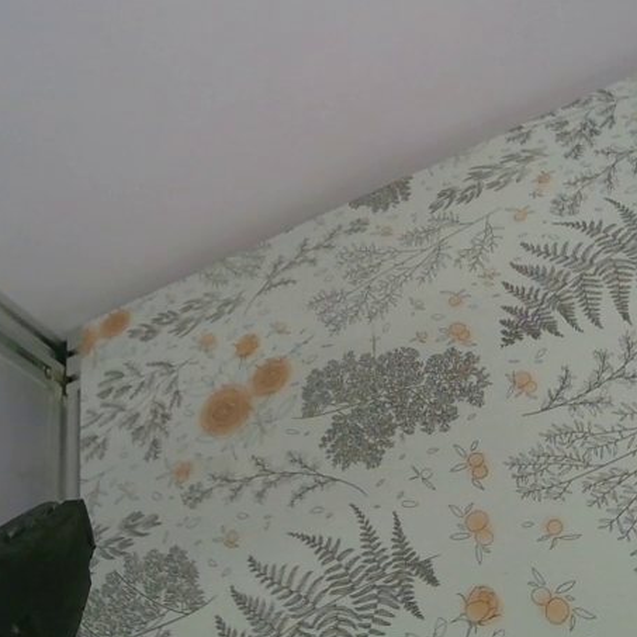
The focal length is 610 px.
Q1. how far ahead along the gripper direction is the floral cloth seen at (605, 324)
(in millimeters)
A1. About 284 millimeters along the axis.

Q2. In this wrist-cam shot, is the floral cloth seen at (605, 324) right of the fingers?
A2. yes

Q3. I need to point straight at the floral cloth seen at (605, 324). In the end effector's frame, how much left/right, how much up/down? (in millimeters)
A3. Go 153 millimeters to the right and 102 millimeters down.

